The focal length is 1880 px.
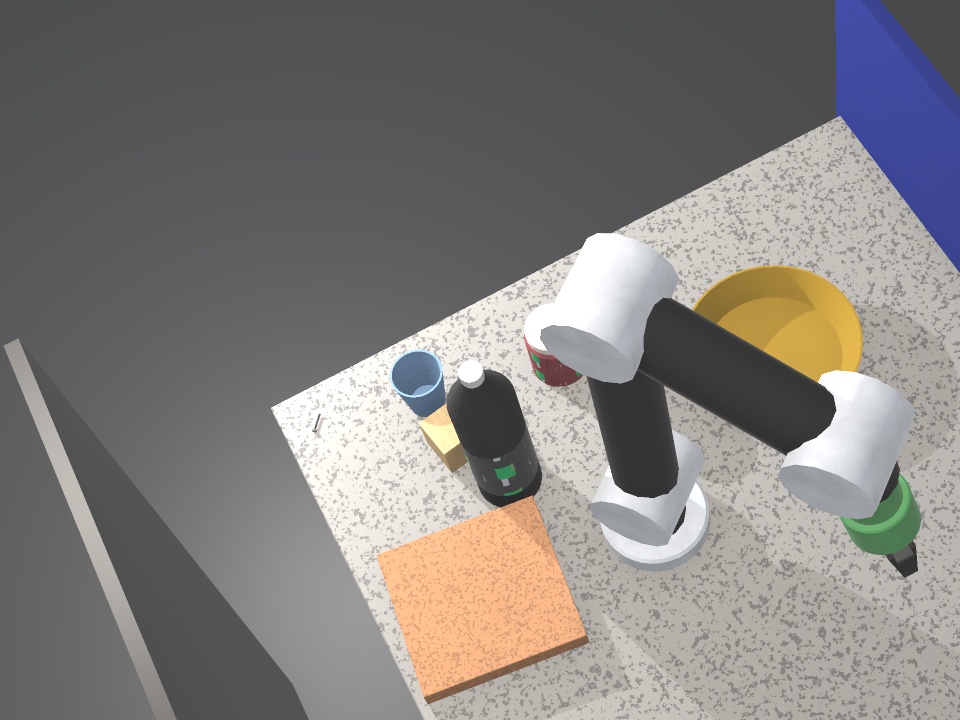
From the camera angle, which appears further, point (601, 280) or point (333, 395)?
point (333, 395)

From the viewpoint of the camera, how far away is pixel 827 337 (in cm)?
255.6

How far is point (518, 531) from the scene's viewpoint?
2.47 metres

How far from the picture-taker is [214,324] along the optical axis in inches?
151.25

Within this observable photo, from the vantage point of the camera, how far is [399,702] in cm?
339.3

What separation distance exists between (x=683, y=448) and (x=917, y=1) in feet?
6.31

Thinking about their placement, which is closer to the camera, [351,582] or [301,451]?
[301,451]

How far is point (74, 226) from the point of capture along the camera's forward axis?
4.02 metres

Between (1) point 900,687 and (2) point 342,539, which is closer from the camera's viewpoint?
(1) point 900,687

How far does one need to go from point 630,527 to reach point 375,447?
42.0 cm

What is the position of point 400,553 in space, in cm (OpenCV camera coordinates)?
(-10.5, 25.5, 248.4)

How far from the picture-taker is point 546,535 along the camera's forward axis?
8.073 feet

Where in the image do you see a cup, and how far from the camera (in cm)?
(419, 381), 261.7 cm

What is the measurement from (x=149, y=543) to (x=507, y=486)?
488mm

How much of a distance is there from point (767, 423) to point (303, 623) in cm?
171.6

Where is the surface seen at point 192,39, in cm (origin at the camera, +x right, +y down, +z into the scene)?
(-64.3, -71.6, 421.0)

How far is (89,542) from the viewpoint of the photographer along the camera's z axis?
7.049 feet

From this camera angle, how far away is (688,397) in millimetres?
1979
